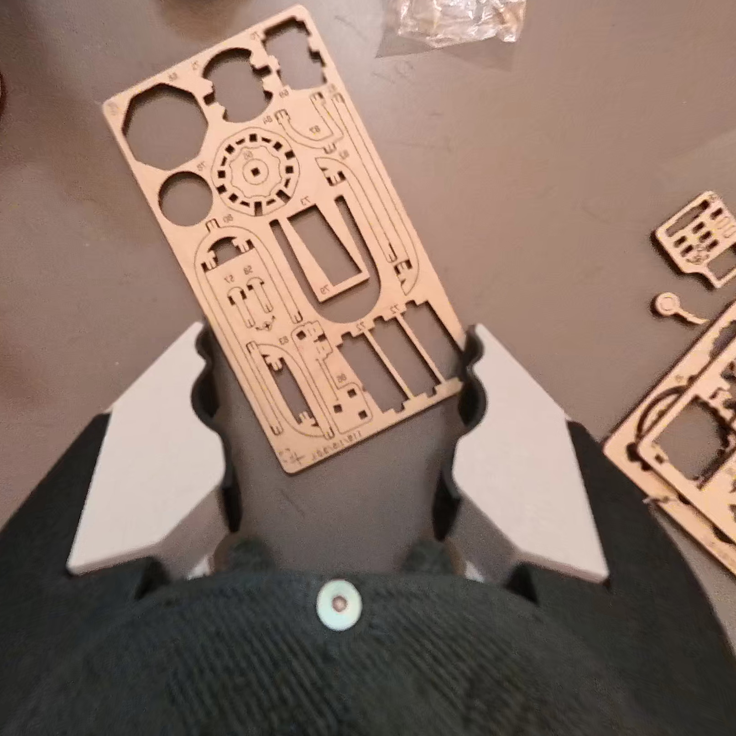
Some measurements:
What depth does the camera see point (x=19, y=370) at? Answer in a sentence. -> The camera is 14.0 cm from point (x=19, y=370).
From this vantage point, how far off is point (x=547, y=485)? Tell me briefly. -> Somewhere near 7.4 cm.
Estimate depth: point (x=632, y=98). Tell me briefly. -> 15.3 cm.
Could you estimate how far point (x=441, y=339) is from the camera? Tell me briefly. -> Roughly 15.4 cm.
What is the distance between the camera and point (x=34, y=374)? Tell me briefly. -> Around 14.1 cm.
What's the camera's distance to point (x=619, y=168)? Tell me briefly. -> Maybe 15.4 cm.
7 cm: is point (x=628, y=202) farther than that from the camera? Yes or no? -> Yes
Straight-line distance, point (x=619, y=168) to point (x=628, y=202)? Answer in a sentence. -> I'd say 1.4 cm.
